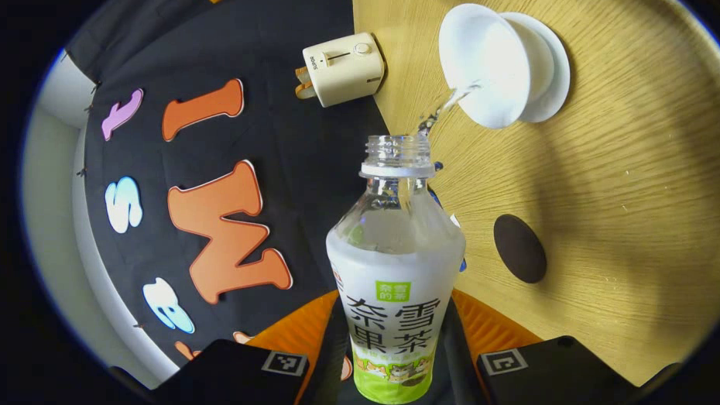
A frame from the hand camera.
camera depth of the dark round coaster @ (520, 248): 8.6 in
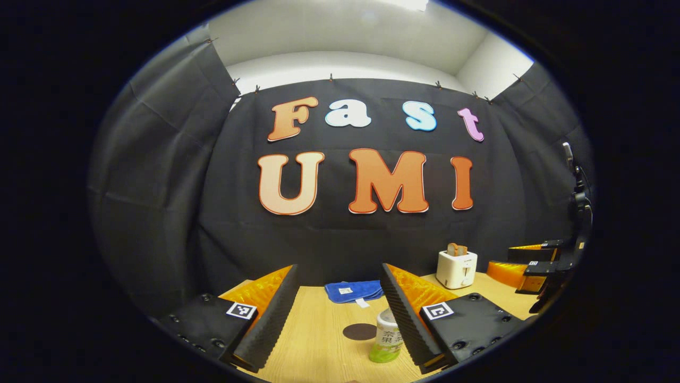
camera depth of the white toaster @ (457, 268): 18.7 in
